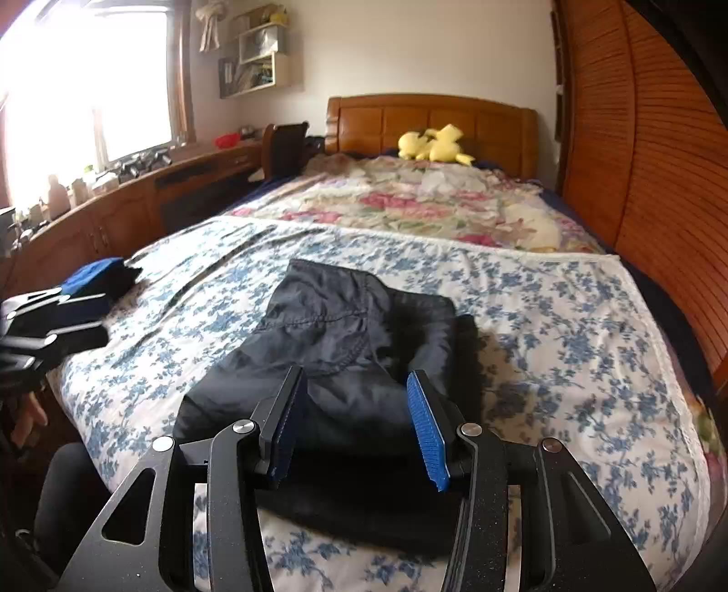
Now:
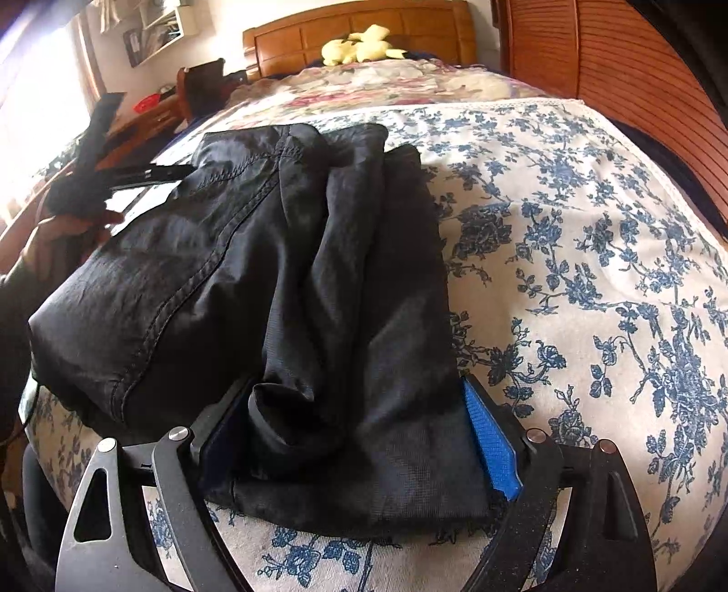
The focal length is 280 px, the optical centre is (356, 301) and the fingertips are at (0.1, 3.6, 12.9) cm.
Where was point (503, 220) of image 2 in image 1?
[523, 397]
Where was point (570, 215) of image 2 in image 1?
[568, 395]
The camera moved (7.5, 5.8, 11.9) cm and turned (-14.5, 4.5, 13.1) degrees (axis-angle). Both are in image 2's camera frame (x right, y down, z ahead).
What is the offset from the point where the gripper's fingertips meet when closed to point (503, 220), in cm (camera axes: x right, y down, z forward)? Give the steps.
In image 1: (523, 397)
Lens distortion: too large to triangulate
Depth: about 19.1 cm
Right of the camera: about 11.5 cm
Down from the camera: about -6.3 cm
From the fingertips = (right, down, depth) - fingertips = (11.5, -6.3, 19.1) - (0.1, 3.6, 12.9) = (11.4, -9.9, 6.2) cm
Would closing now pinch that exact spot? no
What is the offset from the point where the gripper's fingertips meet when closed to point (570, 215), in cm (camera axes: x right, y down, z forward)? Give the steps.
In image 1: (568, 395)
Lens distortion: too large to triangulate
Depth: about 17.6 cm
Right of the camera: about 17.9 cm
Down from the camera: about -7.2 cm
From the fingertips = (right, down, depth) - fingertips = (17.9, -7.2, 17.6) - (0.1, 3.6, 12.9) = (17.8, -10.8, 4.7) cm
Would closing now pinch that exact spot? no
